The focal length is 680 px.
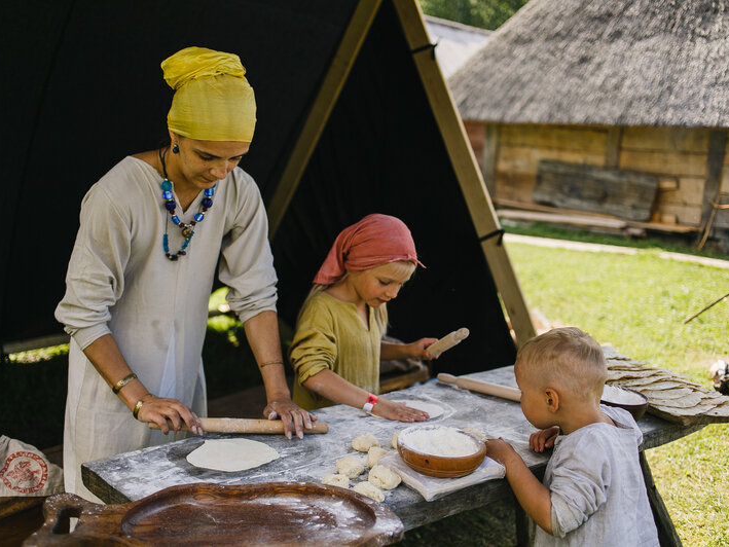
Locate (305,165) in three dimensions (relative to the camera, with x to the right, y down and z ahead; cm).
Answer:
(-32, -59, 367)

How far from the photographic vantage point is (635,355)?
16.2ft

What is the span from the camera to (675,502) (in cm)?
313

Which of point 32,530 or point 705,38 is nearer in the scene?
point 32,530

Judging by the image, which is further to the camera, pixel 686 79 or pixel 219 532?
pixel 686 79

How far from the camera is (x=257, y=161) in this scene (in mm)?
4180

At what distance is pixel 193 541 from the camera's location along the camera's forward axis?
1.31 m

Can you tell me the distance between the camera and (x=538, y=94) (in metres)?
10.7

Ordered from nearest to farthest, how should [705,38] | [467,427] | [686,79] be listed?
1. [467,427]
2. [705,38]
3. [686,79]

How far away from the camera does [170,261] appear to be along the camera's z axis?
77.2 inches

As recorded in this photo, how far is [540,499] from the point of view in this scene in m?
1.59

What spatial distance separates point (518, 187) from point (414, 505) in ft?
36.1

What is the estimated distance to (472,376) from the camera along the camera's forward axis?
8.37ft

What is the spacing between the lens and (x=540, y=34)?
10.8 m

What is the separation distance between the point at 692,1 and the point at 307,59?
3.89 m

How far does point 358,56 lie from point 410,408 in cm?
211

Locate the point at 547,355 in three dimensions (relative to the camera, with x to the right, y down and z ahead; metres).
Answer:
(0.45, 0.20, 1.66)

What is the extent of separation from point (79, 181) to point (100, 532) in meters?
2.55

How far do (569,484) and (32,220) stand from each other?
2.93m

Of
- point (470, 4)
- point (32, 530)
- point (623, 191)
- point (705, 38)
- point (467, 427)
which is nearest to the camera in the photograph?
point (467, 427)

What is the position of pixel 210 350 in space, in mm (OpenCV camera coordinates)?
(-1163, 578, 5115)

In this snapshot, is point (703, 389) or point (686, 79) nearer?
point (703, 389)

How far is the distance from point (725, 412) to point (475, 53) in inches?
458
